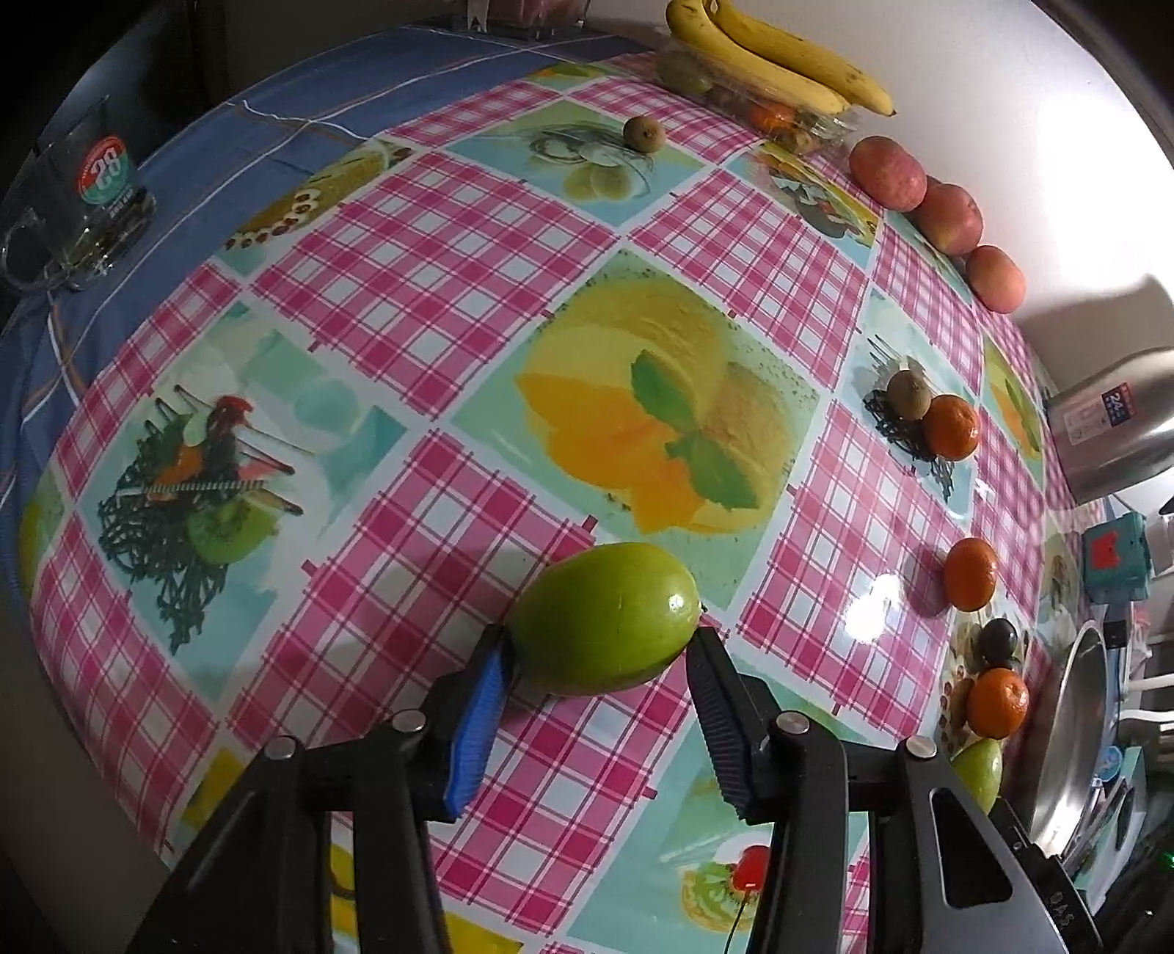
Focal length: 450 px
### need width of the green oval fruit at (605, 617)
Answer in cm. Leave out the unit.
4.8

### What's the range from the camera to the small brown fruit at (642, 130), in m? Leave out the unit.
0.191

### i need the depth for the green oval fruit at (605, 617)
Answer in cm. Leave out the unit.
10.2

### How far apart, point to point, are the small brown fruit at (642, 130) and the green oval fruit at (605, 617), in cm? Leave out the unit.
26.5

